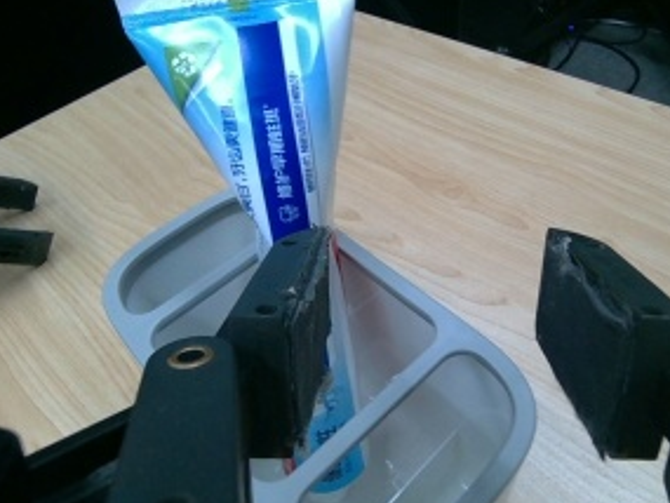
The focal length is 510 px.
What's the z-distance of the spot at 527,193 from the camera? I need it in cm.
Estimated at 33.8 centimetres.
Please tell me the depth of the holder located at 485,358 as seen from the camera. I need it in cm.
I'd say 14.3 centimetres.
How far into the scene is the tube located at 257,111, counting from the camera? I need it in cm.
About 13.2 centimetres from the camera.
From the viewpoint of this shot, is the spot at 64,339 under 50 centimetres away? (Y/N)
Y
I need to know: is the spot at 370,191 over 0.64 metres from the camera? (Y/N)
N
